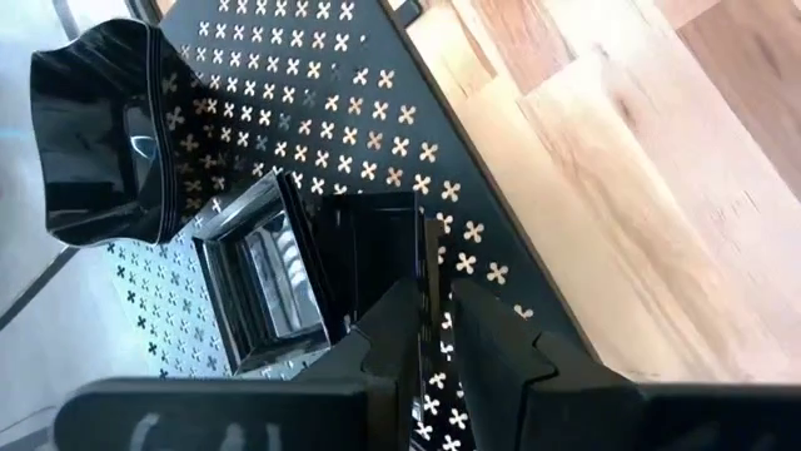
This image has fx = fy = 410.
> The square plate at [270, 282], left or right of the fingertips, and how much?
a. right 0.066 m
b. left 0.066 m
b. left 0.066 m
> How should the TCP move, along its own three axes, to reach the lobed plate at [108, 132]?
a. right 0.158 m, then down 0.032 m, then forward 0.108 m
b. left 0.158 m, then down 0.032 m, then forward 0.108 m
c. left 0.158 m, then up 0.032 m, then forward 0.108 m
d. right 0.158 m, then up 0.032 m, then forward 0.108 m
c. left 0.158 m, then up 0.032 m, then forward 0.108 m
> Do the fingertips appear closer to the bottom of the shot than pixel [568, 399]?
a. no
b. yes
a. no
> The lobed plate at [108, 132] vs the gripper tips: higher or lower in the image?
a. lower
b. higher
b. higher
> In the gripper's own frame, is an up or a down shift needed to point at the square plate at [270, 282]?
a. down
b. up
a. down
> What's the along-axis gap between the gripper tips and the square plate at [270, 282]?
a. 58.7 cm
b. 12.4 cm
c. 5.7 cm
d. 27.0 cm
c. 5.7 cm
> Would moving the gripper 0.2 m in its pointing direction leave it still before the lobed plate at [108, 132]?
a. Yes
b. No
b. No
